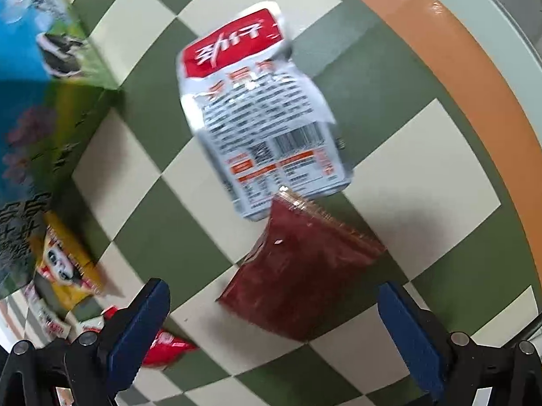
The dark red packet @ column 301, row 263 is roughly 61 millimetres across.
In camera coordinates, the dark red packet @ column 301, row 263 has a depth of 157 millimetres.
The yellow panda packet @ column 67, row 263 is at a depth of 182 millimetres.
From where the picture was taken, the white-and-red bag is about 143 millimetres away.
